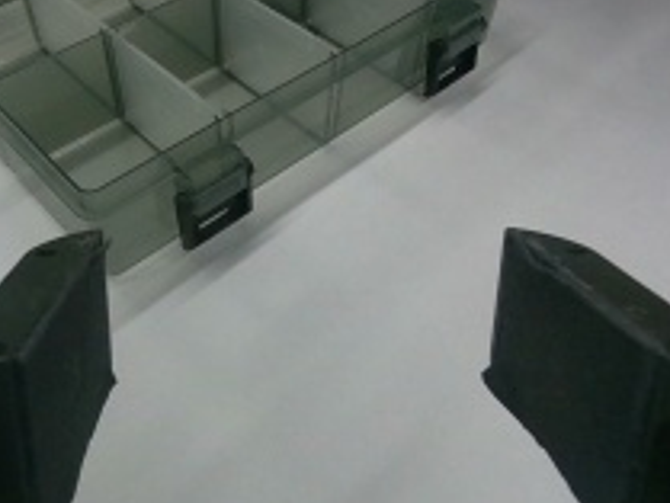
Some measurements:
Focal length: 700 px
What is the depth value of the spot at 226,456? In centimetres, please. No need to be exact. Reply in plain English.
The camera sees the spot at 226,456 at a depth of 18 cm.
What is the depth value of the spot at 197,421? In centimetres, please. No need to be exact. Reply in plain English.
The camera sees the spot at 197,421 at a depth of 19 cm.
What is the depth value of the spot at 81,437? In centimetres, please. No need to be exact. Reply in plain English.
The camera sees the spot at 81,437 at a depth of 8 cm.
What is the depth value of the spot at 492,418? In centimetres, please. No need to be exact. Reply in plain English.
The camera sees the spot at 492,418 at a depth of 20 cm.
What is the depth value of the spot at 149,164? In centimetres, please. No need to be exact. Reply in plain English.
The camera sees the spot at 149,164 at a depth of 19 cm.
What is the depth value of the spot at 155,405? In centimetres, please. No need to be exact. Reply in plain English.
The camera sees the spot at 155,405 at a depth of 19 cm.
